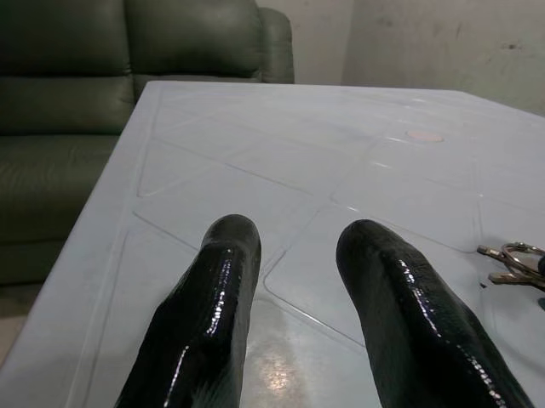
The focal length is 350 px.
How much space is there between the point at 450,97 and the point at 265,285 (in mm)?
791

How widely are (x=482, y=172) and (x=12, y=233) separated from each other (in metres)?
1.095

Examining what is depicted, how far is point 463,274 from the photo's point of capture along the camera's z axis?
20.1 centimetres

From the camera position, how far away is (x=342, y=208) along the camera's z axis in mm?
265

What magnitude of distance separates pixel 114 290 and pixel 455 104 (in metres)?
0.745

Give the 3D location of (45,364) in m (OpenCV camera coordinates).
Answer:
(-0.087, 0.061, 0.130)

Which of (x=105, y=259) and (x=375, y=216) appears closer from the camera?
(x=105, y=259)

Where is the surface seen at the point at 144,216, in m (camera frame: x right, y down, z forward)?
(-0.089, 0.009, 0.233)

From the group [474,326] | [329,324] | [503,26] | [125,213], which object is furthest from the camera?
[503,26]

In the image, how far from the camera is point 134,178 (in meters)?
0.289

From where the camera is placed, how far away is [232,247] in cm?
7.6

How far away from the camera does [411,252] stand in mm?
77

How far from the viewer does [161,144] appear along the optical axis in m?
0.373

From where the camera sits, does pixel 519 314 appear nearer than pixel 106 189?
Yes

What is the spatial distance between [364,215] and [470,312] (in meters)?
0.195

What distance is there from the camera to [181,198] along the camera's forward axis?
0.860 ft

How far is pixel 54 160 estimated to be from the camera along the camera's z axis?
39.72 inches

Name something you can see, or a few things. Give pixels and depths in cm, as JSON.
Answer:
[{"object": "keys", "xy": [511, 264], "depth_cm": 21.4}]
